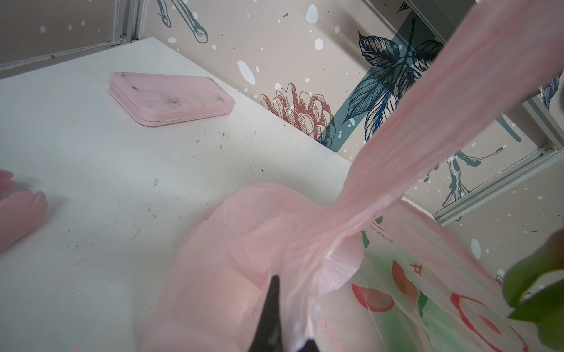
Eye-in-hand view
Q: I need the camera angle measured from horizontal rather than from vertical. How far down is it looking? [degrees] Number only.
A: 33
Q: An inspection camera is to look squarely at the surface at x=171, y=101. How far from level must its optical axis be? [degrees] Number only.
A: 90
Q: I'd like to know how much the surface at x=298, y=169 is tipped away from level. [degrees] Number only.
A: 0
